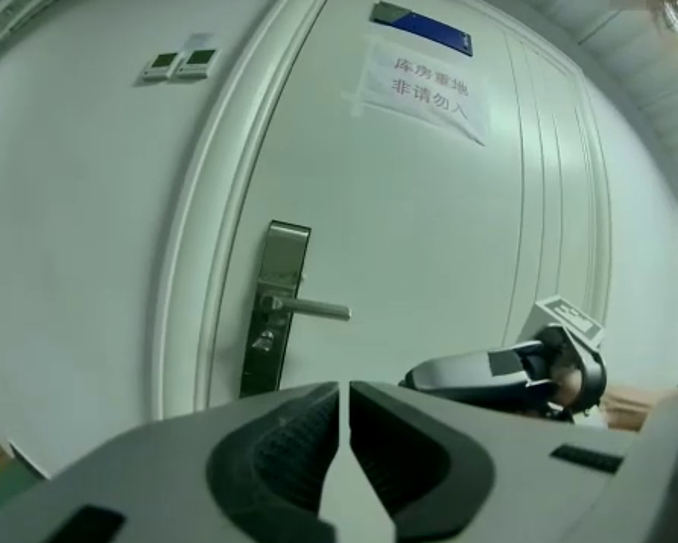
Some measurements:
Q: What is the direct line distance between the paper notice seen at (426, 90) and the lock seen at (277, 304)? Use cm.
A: 57.1 cm
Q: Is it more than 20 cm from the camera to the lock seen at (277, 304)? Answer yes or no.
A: yes
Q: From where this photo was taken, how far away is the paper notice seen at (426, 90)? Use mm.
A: 437 mm
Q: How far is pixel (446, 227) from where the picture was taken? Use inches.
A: 17.2 in
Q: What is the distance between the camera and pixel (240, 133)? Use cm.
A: 39.3 cm
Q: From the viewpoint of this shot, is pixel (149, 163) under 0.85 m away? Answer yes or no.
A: yes
